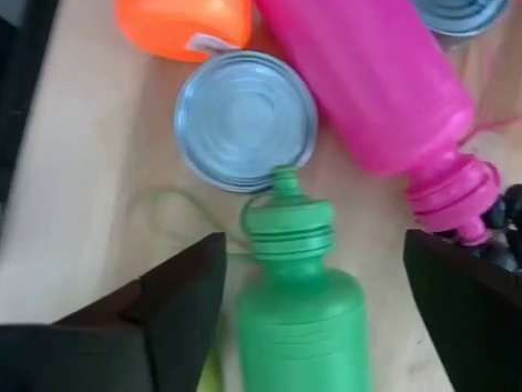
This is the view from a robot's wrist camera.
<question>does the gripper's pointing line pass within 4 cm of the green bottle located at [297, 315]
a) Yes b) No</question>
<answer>b</answer>
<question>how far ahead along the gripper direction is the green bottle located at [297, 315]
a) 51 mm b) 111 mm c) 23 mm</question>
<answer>a</answer>
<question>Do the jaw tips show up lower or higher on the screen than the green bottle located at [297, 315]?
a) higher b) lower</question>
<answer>a</answer>
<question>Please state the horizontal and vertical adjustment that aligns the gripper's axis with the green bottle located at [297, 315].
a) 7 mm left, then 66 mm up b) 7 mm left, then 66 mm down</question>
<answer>b</answer>
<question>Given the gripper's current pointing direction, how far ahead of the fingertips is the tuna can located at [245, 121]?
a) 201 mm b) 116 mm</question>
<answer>b</answer>
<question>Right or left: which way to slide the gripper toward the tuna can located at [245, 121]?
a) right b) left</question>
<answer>b</answer>
